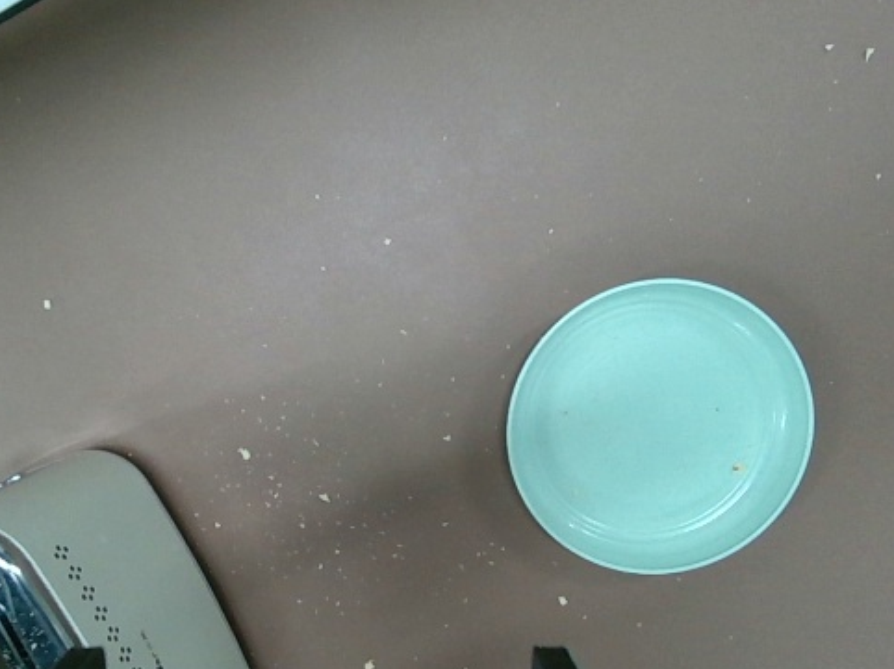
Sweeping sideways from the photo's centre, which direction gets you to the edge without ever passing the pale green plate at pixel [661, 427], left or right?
Left
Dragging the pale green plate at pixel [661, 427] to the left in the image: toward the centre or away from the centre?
Toward the centre
